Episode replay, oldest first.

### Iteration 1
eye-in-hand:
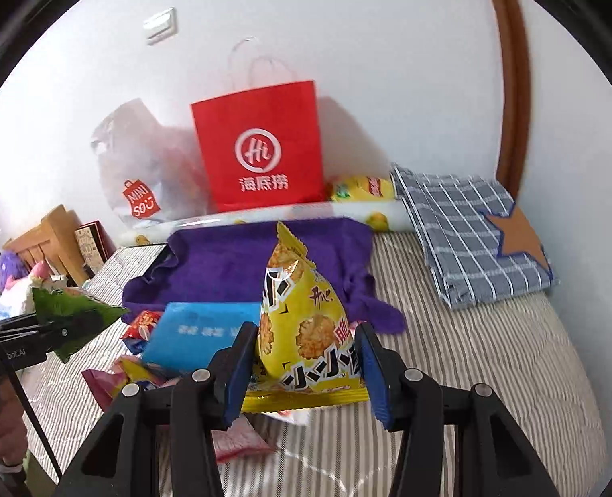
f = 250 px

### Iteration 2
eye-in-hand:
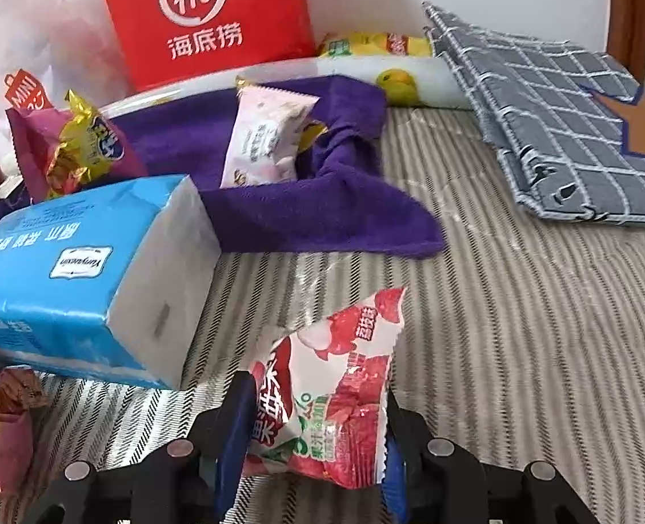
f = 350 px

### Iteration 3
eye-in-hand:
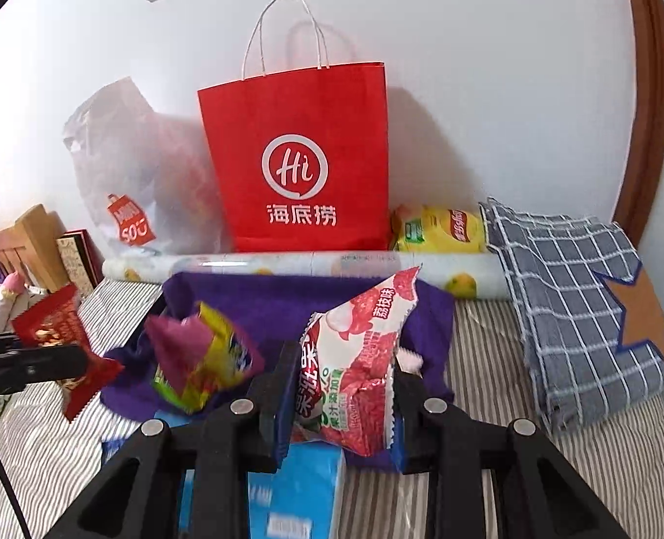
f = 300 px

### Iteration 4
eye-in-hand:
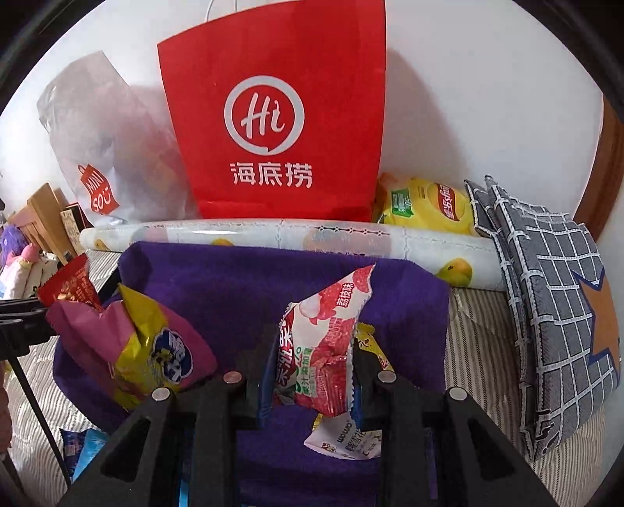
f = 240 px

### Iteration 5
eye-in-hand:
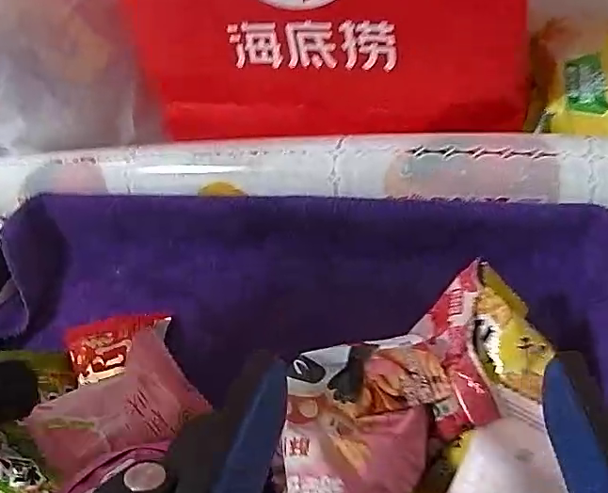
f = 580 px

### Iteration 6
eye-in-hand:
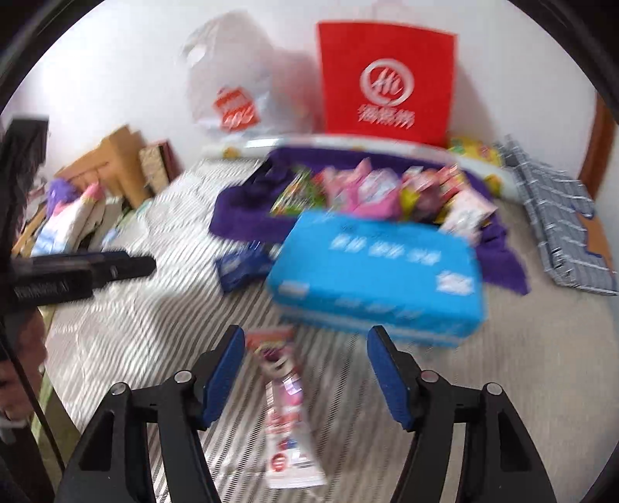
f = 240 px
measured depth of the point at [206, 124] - 415 mm
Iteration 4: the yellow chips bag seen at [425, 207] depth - 264 mm
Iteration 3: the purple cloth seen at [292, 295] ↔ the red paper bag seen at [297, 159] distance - 165 mm
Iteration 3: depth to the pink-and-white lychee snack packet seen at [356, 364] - 87 mm
